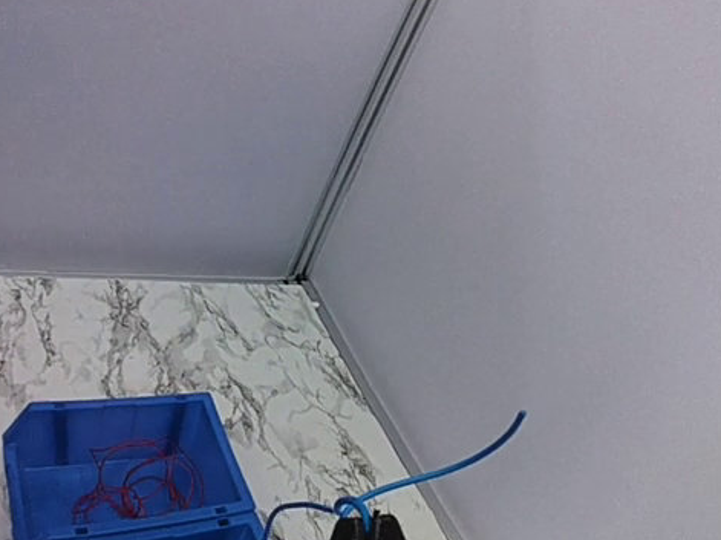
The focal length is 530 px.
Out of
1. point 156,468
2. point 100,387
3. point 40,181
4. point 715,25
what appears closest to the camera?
point 715,25

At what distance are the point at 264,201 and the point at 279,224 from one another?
6.5 cm

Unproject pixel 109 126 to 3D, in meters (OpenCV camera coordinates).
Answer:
(-0.374, -0.214, 0.708)

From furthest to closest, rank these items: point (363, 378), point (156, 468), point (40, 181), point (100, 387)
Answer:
point (363, 378), point (40, 181), point (100, 387), point (156, 468)

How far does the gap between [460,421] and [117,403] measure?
448mm

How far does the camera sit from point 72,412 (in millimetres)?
471

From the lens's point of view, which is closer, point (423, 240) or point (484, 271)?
point (484, 271)

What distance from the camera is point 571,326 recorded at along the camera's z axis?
0.572 meters

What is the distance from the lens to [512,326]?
2.110 feet

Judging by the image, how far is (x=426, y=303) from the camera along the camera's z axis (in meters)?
0.774

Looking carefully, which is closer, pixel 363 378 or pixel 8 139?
pixel 8 139

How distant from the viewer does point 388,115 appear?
87.2cm

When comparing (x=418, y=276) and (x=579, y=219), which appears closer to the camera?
(x=579, y=219)

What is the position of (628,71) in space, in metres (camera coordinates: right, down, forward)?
(0.301, -0.224, 0.514)

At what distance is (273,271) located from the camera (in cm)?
105.2

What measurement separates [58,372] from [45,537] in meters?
0.308

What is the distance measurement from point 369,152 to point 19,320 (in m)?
0.633

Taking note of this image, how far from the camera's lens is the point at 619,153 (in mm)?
527

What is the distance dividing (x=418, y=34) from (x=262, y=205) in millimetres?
407

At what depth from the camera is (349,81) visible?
0.853m

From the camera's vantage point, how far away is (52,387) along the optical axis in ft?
1.955

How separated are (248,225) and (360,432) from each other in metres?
0.426

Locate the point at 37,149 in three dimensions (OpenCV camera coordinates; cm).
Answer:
(-48.1, -18.0, 67.2)
